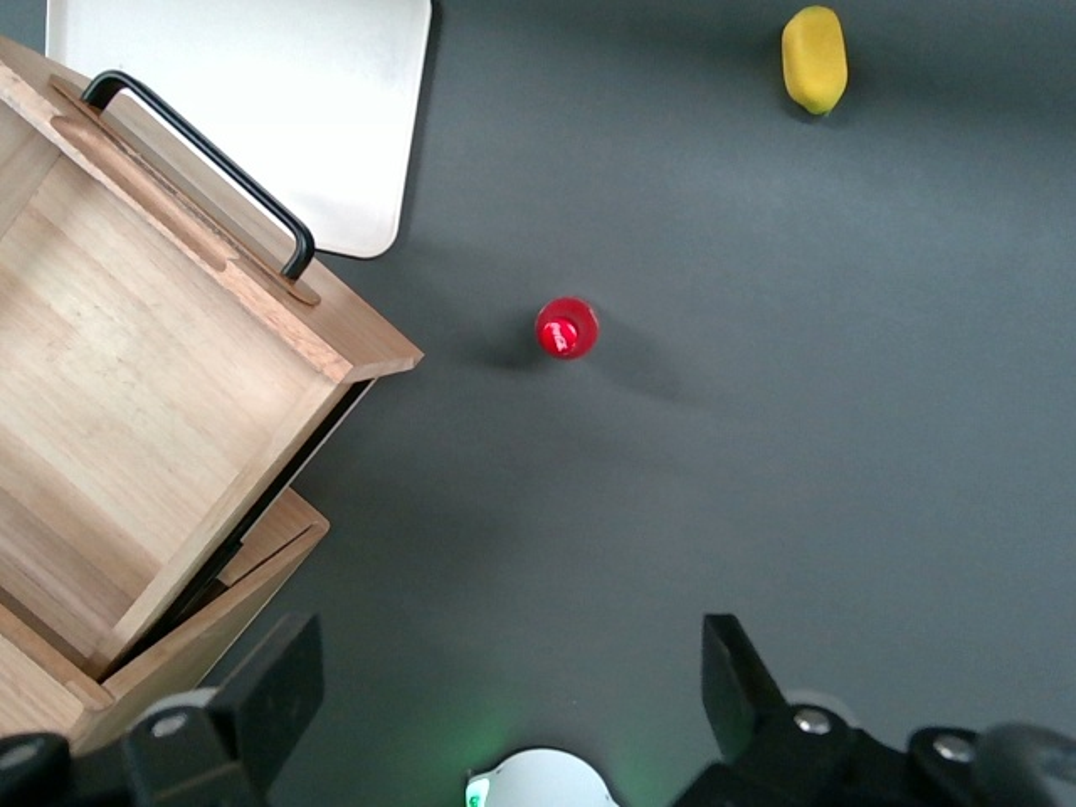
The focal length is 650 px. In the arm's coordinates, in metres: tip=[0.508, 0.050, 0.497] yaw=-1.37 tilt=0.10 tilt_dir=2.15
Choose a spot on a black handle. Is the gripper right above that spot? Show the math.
Black handle: pixel (110, 83)
Going straight down, the gripper lands at: (583, 373)
Offset right in the picture ≈ -0.268 m
Offset up in the picture ≈ 0.209 m
Picture right, in the arm's axes = (cos(yaw), sin(yaw)) = (cos(-1.37), sin(-1.37)) = (0.199, -0.980)
Picture up, in the arm's axes = (-sin(yaw), cos(yaw)) = (0.980, 0.199)
Move = offset right × picture right + offset up × picture up = -0.268 × (0.199, -0.980) + 0.209 × (0.980, 0.199) = (0.151, 0.304) m
Target = tip + move = (0.508, 0.050) + (0.151, 0.304) = (0.659, 0.354) m
Distance to move = √(0.151² + 0.304²) = 0.339 m
Lined up (within 0.02 m)? 0.339 ≥ 0.02, so no
